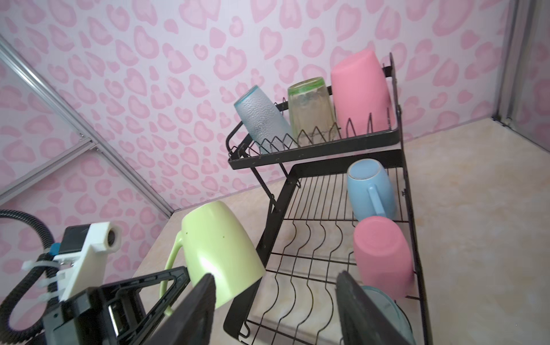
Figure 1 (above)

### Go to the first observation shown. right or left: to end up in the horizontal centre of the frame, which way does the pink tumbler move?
Left

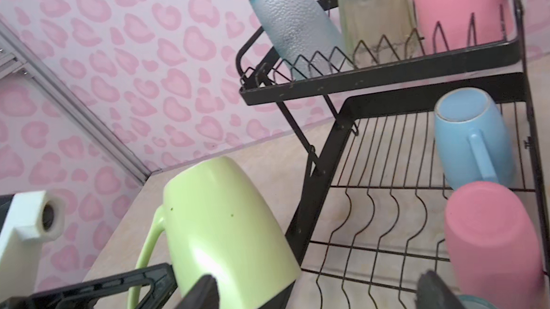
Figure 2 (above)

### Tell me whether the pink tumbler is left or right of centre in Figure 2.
Right

